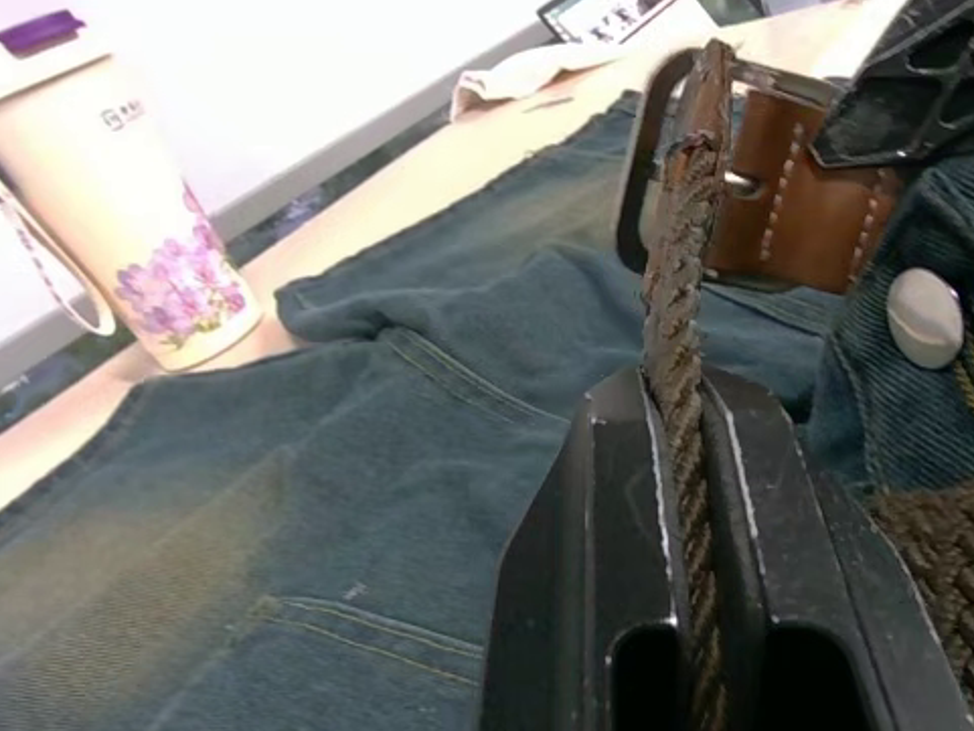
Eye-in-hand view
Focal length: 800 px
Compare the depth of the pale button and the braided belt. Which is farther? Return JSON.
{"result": "pale button"}
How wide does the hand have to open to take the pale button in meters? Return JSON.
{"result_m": 0.012}
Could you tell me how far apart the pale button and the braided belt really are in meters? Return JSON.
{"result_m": 0.064}
